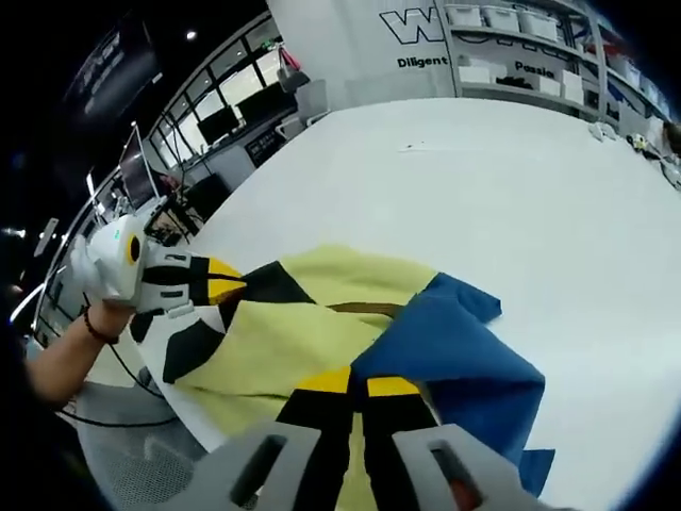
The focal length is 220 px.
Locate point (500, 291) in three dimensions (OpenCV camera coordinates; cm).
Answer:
(13.9, 2.4, 17.9)

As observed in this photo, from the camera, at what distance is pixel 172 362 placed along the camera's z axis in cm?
23.2

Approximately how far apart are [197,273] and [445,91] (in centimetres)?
265.9

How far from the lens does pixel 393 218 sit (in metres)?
0.284

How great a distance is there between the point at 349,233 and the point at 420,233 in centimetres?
9.2

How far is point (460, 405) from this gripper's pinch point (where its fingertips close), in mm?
81

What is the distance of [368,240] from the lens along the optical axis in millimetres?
272

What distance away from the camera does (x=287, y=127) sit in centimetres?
189.8

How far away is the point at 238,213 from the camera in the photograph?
1.478 ft

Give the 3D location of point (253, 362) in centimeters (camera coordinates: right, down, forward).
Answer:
(-9.6, 9.3, 18.6)

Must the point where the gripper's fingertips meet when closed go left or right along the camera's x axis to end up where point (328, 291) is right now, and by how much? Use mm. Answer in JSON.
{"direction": "left", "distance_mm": 37}

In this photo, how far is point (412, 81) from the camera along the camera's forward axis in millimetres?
765

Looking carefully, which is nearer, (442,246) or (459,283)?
(459,283)

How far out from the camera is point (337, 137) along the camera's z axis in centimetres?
58.2

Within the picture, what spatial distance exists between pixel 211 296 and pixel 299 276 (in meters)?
0.101

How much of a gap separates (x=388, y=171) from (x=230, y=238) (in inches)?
12.69

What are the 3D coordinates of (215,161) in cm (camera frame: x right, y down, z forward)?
(-142.5, -108.3, 181.4)

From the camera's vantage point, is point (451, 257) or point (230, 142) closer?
point (451, 257)

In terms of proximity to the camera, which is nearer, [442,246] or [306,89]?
[442,246]

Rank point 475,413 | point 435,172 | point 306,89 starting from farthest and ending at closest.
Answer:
point 306,89 → point 435,172 → point 475,413

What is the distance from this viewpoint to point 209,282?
20.4 cm

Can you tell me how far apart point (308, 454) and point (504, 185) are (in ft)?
1.208

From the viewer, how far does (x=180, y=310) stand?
174 mm

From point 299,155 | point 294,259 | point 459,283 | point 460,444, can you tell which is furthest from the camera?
point 299,155

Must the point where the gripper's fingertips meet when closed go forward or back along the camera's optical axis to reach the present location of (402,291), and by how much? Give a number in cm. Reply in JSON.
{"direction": "forward", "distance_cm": 7.7}

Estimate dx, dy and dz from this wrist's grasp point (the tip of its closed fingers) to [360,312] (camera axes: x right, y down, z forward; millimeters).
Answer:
(-6, -15, 64)

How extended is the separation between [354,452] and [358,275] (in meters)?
0.165
